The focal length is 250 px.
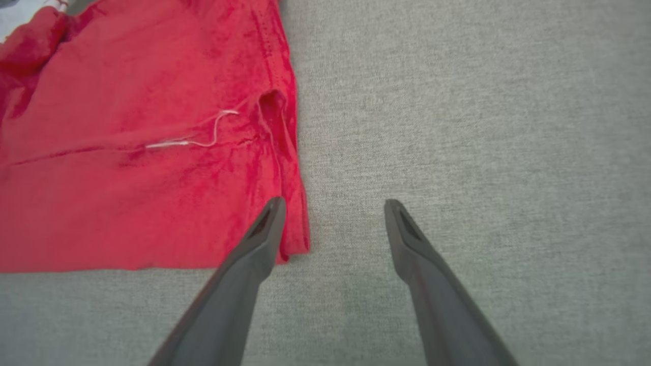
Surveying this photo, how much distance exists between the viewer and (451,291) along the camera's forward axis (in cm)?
6.5

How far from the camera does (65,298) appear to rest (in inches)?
6.08

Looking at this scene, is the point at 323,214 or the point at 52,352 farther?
the point at 52,352

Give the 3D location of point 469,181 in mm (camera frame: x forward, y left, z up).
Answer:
(122, -71, 0)

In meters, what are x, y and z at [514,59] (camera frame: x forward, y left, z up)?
(0.133, -0.104, 0.067)

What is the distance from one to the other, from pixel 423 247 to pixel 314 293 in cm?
6.9

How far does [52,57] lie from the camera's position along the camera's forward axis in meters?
0.205

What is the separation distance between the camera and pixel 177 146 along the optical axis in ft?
0.495

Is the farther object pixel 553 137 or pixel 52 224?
pixel 52 224

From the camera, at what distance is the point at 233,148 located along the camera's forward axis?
0.143 metres

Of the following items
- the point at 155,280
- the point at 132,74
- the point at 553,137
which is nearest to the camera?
the point at 553,137

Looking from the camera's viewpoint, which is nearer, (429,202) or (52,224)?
(429,202)

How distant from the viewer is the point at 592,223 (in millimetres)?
108

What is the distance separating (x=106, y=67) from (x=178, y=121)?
0.094 metres

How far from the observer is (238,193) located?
0.451 ft

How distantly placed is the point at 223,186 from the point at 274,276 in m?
0.057

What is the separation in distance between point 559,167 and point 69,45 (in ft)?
1.188

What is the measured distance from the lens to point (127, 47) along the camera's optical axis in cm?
18.5

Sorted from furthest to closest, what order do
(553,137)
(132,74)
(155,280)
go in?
(132,74) → (155,280) → (553,137)

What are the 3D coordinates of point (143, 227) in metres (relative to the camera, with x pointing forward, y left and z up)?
(0.147, 0.108, -0.028)

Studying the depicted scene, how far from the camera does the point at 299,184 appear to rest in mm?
132

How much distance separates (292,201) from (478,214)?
9.1 centimetres

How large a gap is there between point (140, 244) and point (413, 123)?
17.1 cm
